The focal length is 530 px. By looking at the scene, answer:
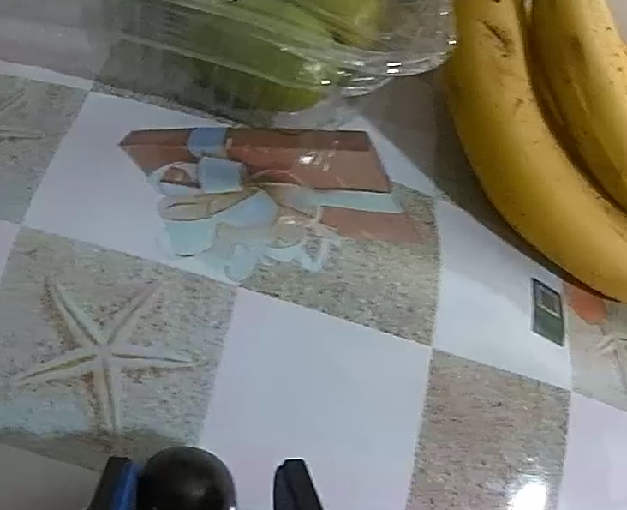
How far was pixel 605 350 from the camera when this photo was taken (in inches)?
7.96

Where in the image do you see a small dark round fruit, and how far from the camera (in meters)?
(186,499), 0.108 meters

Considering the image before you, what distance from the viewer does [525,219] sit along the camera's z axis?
0.622 ft

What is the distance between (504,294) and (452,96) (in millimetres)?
74

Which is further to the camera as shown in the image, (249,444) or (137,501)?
(249,444)

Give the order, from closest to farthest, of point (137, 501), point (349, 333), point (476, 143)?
point (137, 501), point (349, 333), point (476, 143)

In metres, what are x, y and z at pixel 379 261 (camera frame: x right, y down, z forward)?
(0.022, 0.002, 0.176)

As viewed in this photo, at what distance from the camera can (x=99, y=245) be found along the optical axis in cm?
14.5

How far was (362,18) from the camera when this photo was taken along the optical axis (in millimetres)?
161

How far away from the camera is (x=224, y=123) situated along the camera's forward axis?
180 millimetres

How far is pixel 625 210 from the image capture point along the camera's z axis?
0.619ft

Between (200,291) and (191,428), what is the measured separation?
0.130 ft

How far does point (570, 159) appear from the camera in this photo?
0.184 meters

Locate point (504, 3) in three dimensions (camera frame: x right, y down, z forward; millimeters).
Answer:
(72, -91, 166)

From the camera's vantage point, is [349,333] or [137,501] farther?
[349,333]

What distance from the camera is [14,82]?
0.524 feet

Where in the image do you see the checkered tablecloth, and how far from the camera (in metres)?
(327,390), 0.153 metres

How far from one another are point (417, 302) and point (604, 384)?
99 mm

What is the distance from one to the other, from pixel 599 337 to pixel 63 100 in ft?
0.754
